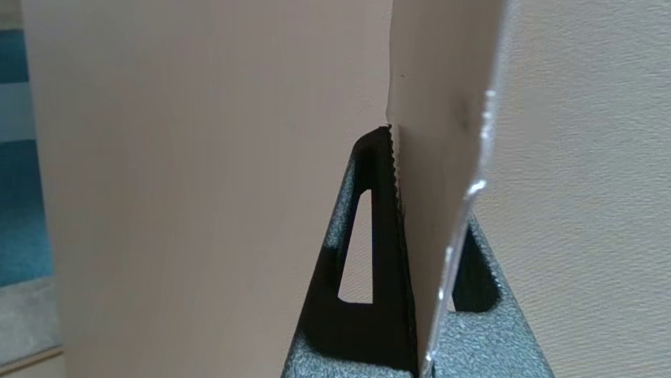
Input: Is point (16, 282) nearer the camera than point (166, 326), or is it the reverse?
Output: It's point (166, 326).
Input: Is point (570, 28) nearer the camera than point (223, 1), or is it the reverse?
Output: It's point (570, 28).
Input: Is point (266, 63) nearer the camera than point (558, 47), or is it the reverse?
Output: It's point (558, 47).
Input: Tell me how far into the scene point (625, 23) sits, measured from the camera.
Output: Estimated at 14.2 cm.
